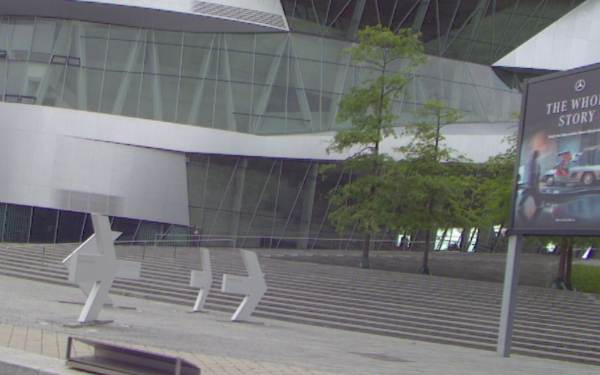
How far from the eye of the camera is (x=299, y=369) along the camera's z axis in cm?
914

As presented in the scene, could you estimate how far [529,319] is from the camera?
24486 millimetres

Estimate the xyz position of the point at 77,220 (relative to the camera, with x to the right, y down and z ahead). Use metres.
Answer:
(-17.52, 2.39, 53.04)

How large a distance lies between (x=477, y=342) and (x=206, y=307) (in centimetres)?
808

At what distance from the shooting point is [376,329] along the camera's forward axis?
21.0 metres

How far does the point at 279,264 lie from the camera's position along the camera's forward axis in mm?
36920

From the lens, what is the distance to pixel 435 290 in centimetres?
2940

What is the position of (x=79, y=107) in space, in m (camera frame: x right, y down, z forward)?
(-17.55, -6.18, 54.01)

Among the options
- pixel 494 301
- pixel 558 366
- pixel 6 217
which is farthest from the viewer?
pixel 6 217

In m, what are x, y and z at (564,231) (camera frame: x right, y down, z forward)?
(5.68, 0.99, 16.45)

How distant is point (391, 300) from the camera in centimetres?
2575

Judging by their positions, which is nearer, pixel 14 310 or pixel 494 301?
pixel 14 310

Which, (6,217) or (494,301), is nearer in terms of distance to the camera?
(494,301)

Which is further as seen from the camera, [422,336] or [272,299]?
[272,299]

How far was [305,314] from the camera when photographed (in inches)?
863

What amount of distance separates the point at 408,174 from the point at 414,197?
5815 millimetres

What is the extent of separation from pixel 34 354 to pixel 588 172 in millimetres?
12753

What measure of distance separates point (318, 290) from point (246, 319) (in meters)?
9.97

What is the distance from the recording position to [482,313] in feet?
81.3

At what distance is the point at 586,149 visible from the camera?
16365 mm

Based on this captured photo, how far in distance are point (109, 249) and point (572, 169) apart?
412 inches

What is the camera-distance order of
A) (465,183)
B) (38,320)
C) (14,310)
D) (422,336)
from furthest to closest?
(465,183) > (422,336) > (14,310) > (38,320)

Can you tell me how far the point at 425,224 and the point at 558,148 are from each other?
75.6 feet
